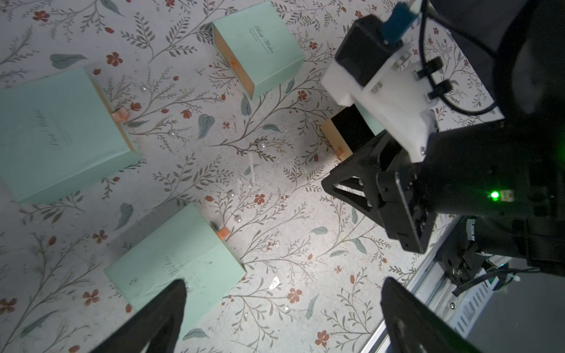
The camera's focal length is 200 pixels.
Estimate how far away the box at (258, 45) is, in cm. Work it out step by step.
Real size ≈ 9.2 cm
Edge pixels: (230, 65), (286, 27)
Size in pixels = √((286 - 230)² + (65 - 27)²) = 68 px
Depth = focal length · real size / size in pixels = 200 · 9.2 / 68 = 27.1 cm
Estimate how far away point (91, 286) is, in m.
0.197
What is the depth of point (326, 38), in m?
0.336
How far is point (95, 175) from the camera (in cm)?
20.2
